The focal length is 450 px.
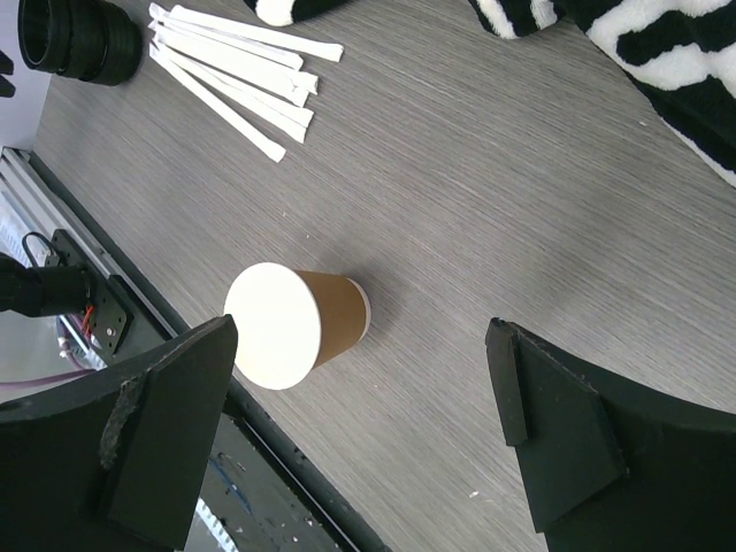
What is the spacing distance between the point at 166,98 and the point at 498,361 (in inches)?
19.66

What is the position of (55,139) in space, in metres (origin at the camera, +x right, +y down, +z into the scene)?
(-0.442, -0.191, 0.627)

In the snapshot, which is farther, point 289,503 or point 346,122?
point 289,503

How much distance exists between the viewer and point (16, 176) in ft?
2.242

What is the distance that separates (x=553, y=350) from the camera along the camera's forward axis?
113 millimetres

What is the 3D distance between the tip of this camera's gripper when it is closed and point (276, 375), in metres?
0.179

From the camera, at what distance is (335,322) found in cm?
31.4

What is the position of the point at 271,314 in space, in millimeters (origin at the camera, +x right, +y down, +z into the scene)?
(-67, 27, 310)

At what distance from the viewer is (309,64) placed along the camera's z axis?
39.9cm

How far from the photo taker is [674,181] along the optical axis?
0.267 m

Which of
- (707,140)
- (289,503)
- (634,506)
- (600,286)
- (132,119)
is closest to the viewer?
(634,506)

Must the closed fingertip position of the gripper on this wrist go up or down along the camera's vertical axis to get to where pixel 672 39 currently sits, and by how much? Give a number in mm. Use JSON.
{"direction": "up", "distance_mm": 118}

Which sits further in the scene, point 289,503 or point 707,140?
point 289,503

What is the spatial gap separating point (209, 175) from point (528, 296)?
34.1 centimetres

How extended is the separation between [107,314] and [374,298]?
1.263 feet

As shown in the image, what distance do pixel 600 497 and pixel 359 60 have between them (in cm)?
36.9

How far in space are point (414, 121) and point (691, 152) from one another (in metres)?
0.184

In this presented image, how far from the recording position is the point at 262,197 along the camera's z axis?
434 mm

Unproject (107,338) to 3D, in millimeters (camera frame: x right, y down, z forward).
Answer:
(-332, 80, 566)

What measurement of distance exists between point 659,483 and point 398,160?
0.320 meters

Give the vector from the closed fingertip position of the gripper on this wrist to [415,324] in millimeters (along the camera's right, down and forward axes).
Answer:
(39, 21, 209)

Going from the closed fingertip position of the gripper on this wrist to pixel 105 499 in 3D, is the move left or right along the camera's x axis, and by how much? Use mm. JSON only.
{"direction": "left", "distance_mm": 44}

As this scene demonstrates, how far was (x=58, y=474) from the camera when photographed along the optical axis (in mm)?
66

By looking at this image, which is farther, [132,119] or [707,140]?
[132,119]

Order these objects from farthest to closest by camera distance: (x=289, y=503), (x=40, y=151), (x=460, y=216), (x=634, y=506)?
(x=40, y=151)
(x=289, y=503)
(x=460, y=216)
(x=634, y=506)

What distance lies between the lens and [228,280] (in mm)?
463

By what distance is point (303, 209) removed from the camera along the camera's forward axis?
1.344 feet
